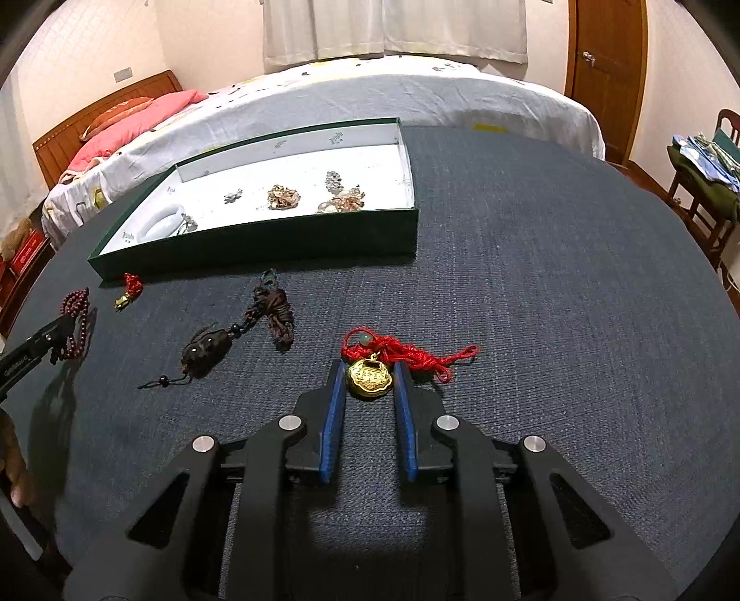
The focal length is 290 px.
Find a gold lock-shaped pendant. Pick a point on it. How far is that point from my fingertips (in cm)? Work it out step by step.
Where the fingertips would meet: pixel (372, 376), depth ≈ 12.9 cm
Gold lock-shaped pendant: pixel (371, 380), depth ≈ 12.3 cm
Ahead = object depth - fingertip depth = 12.3 - 12.9 = -0.6 cm
Right of the fingertips ≈ -0.1 cm
Down from the fingertips ≈ 0.0 cm
Straight-line distance = √(ahead² + right² + down²) = √((-0.6)² + (-0.1)² + 0.0²) = 0.6 cm
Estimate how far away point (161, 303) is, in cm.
17.7
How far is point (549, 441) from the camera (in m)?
0.10
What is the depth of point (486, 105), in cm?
39.6
